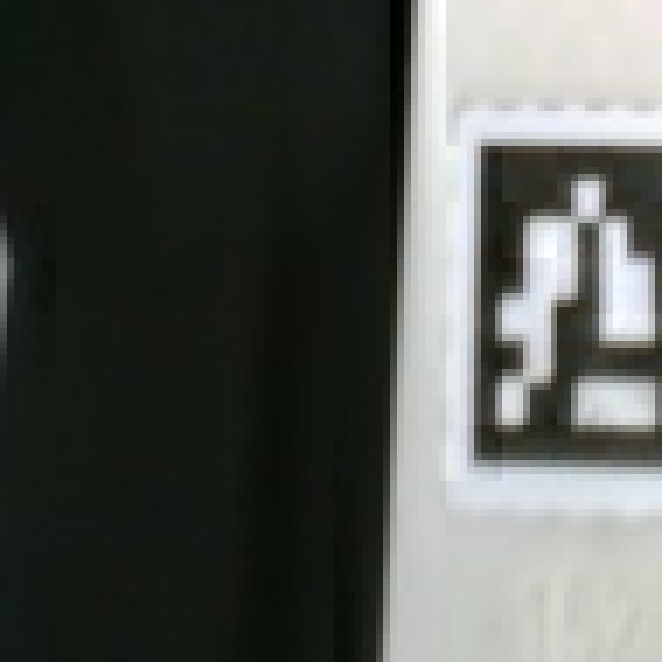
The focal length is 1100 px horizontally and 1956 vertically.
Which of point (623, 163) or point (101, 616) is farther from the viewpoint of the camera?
point (101, 616)

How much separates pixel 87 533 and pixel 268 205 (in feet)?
0.111

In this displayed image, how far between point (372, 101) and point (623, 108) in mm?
52

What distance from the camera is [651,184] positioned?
10.8cm

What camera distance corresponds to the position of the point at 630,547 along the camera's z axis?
98mm

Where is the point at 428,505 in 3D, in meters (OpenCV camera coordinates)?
(0.009, 0.009, 0.102)

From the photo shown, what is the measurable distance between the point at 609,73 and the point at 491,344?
0.071 feet

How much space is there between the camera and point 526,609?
98 mm

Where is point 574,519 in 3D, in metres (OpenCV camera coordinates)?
(0.022, 0.010, 0.100)

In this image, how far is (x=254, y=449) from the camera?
0.144 meters

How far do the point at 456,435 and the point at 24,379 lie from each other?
71 mm

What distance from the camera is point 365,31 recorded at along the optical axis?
15.9 centimetres

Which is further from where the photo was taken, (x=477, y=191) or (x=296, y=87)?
(x=296, y=87)

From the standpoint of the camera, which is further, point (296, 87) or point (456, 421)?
point (296, 87)

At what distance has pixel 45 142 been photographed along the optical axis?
0.530 ft

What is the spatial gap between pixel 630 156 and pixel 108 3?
0.087 m

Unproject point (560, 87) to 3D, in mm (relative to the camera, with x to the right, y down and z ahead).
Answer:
(24, -14, 112)

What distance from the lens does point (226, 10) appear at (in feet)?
0.536

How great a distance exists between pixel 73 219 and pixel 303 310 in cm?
3.4

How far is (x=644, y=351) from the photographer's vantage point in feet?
0.339

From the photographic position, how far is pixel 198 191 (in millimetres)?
156
